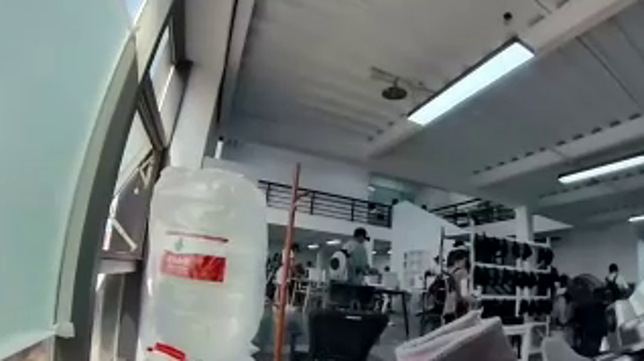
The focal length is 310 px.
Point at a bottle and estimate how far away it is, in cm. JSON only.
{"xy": [204, 289], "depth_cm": 63.2}
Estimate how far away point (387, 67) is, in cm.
244.8
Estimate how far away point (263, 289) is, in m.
0.75
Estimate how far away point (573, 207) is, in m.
4.27
